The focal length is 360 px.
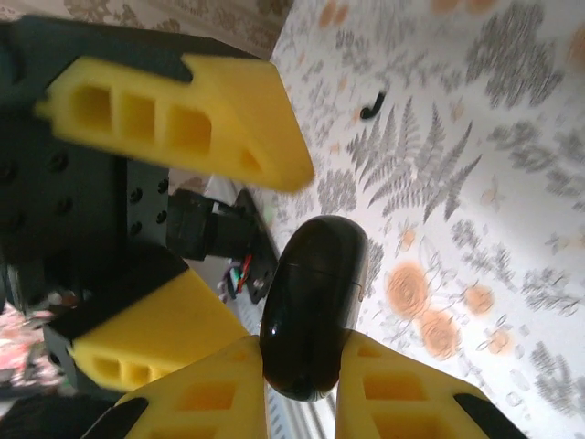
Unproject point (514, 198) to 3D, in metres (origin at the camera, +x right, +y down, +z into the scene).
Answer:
(0.134, -0.012, 0.217)

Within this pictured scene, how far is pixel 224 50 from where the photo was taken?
0.276 ft

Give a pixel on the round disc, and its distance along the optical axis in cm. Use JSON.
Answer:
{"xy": [313, 302], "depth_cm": 8.0}

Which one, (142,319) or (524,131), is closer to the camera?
(142,319)

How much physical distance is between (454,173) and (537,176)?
2.23 inches

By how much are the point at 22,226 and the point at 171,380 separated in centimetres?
7.8

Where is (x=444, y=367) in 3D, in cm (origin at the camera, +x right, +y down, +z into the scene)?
(9.9, 9.8, 23.5)

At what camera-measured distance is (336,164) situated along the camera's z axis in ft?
1.27

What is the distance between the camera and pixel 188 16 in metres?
0.62

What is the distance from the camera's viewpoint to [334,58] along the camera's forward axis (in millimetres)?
437

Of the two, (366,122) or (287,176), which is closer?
(287,176)

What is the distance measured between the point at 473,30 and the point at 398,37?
0.09 metres

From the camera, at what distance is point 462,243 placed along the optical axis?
241 mm

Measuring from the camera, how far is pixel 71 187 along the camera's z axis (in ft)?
0.39

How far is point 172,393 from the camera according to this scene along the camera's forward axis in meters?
0.07

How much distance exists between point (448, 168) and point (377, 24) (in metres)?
0.20

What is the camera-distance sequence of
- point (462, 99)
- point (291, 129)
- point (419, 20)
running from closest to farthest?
point (291, 129), point (462, 99), point (419, 20)

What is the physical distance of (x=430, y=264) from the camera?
0.26m
